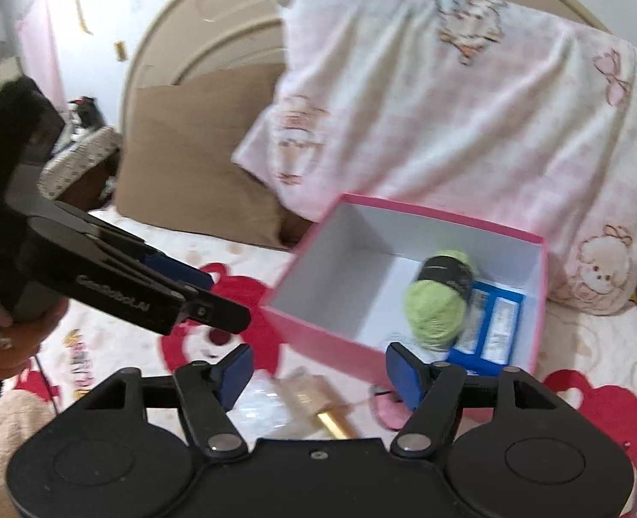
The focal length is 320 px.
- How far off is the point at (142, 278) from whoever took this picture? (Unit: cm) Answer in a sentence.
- Along the camera's viewing axis, the point at (142, 278) is 13.5 cm out.
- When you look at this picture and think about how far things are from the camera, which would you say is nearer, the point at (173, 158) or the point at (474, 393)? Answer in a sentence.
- Of the point at (173, 158) and the point at (474, 393), nearest the camera position is the point at (474, 393).
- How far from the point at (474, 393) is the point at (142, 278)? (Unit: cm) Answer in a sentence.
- The real-world distance between the point at (142, 278) and the point at (474, 393) is approximately 14.3 cm.
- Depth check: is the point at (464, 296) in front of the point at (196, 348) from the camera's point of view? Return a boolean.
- true
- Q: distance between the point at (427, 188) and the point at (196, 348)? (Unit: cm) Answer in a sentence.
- The point at (196, 348) lies at a distance from the point at (427, 188) of about 42.2 cm.
